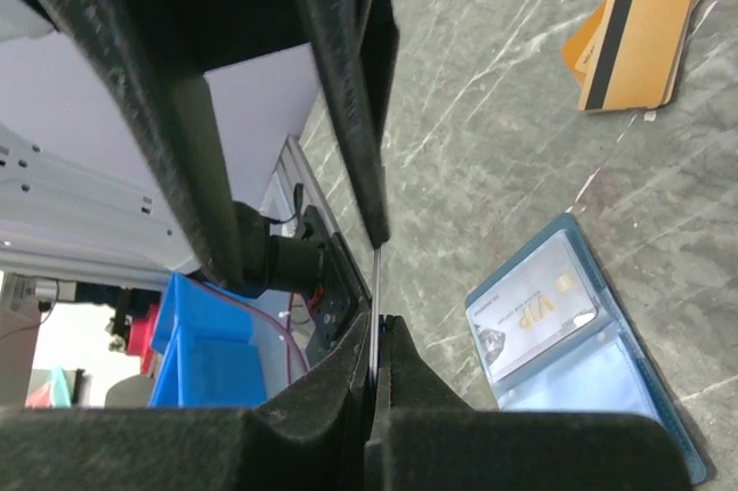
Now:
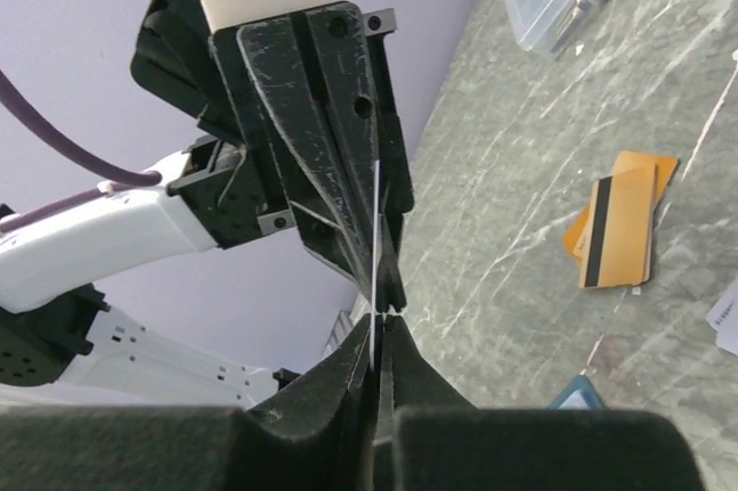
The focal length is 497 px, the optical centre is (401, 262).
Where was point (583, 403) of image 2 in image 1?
[567, 244]
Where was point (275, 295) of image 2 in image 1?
hidden
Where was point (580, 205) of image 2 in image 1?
[590, 6]
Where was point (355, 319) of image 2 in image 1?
[304, 145]
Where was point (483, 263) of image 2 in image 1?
[458, 80]
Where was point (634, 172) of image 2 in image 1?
out of view
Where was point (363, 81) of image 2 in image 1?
moved
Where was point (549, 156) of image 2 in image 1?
out of view
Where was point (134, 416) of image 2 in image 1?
on the gripper
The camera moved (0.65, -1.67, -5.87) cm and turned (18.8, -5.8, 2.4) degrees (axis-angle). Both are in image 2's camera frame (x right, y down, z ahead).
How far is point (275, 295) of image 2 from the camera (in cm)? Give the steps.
In image 1: hidden, so can't triangulate
Depth by eye: about 83.1 cm
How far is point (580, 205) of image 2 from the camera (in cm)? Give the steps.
In image 1: (590, 6)
Lens distortion: small
With the camera's turn undone = (590, 6) rotated by (-18.8, 5.8, -2.4) degrees = (619, 174)
Parallax in x = 619 - 580 = 39 px
Pixels from centre = 619 - 401 = 218 px
Depth = (focal length * move right - pixels from centre * move ahead) / parallax = (497 * 0.65 - 218 * (-5.87)) / 39 = (323.05 - (-1279.66)) / 39 = 1602.71 / 39 = 41.1 cm
